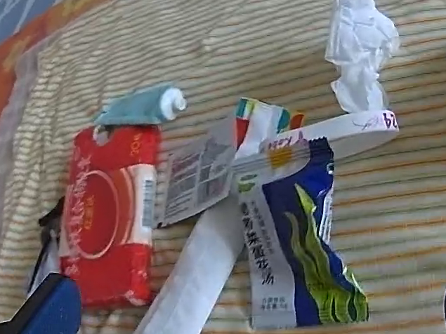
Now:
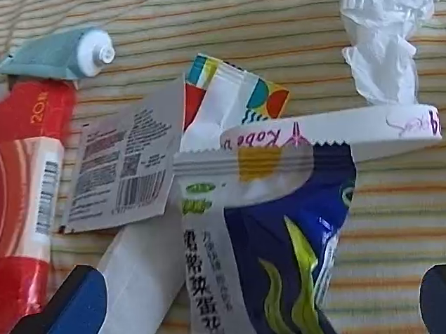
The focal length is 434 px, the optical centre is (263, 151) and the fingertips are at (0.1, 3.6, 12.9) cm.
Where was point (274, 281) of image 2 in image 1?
[294, 225]
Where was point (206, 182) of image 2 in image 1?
[252, 174]
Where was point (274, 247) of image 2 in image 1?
[291, 203]
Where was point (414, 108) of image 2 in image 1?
[373, 112]
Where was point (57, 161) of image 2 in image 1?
[153, 180]
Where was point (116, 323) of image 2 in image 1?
[200, 273]
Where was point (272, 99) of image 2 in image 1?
[293, 121]
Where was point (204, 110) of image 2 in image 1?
[249, 133]
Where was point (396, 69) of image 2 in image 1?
[365, 90]
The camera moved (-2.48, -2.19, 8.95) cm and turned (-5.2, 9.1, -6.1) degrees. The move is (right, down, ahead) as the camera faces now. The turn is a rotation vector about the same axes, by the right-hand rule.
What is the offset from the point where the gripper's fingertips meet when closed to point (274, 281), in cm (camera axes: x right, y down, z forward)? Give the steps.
Match in image 1: (294, 225)
Lens distortion: small
Corrected for the turn = (294, 225) rotated by (5.2, -9.1, 6.1) degrees = (219, 184)
Parallax in y = 184 - 281 = -97 px
Pixels from centre = 184 - 151 = 33 px
Depth = (focal length * move down - pixels from centre * move ahead) / parallax = (434 * (-2.19) - 33 * 8.95) / (-97) = (-950.46 - 295.35) / (-97) = -1245.81 / (-97) = 12.8 cm
Right of the camera ≈ 0.4 cm
Down from the camera ≈ 4.0 cm
From the fingertips = (right, down, depth) - fingertips = (0.4, 4.0, 12.8) - (0.1, 3.6, 12.9) = (0.3, 0.4, -0.1) cm
Would the fingertips close on that exact spot? yes
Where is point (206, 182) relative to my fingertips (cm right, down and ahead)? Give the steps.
Match in image 1: (252, 174)
Lens distortion: small
Corrected for the turn = (252, 174) rotated by (5.2, -9.1, 6.1) degrees = (182, 130)
Parallax in y = 130 - 182 = -52 px
Pixels from centre = 130 - 151 = -21 px
Depth = (focal length * move down - pixels from centre * move ahead) / parallax = (434 * (-2.19) - (-21) * 8.95) / (-52) = (-950.46 - (-187.95)) / (-52) = -762.51 / (-52) = 14.7 cm
Right of the camera = (x - centre x) * depth / focal length = (206 - 263) * 14.7 / 434 = -1.9 cm
Down from the camera = (y - centre y) * depth / focal length = (182 - 151) * 14.7 / 434 = 1.1 cm
From the fingertips = (right, down, depth) - fingertips = (-1.9, 1.1, 14.7) - (0.1, 3.6, 12.9) = (-2.0, -2.5, 1.8) cm
Would the fingertips close on that exact spot? no
